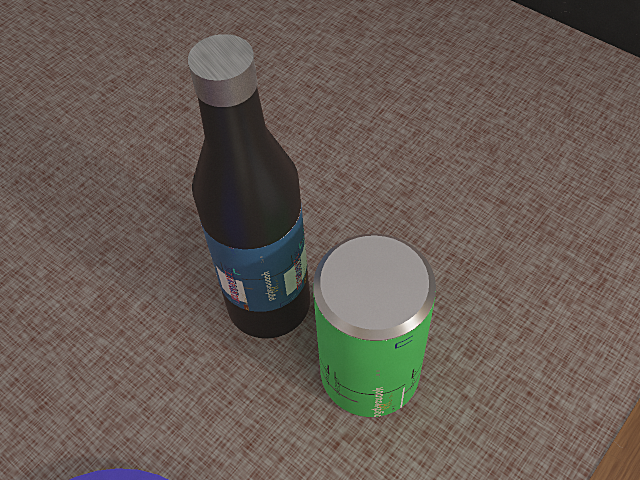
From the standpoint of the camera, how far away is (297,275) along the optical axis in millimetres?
467

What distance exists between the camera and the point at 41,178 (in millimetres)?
599

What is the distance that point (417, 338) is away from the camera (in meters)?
0.399

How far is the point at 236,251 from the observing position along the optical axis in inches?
16.54

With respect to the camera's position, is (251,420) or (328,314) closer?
(328,314)

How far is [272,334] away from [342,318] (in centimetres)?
13.5

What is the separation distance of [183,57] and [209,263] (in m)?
0.224

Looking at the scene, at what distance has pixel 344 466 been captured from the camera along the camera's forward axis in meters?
0.463

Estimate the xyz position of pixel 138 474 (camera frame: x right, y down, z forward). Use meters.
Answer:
(-0.110, 0.142, 0.449)

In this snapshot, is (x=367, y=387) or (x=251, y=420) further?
(x=251, y=420)

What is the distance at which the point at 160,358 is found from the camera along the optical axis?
1.666 ft

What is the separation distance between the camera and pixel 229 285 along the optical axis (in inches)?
18.19

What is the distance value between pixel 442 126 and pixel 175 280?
0.252 m

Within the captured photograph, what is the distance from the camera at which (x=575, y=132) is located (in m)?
0.605

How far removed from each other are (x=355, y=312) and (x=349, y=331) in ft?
0.034

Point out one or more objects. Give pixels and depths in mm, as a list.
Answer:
- can [372,322]: 381 mm

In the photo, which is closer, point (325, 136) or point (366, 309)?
point (366, 309)

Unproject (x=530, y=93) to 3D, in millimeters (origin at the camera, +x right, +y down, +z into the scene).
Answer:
(179, -125, 631)
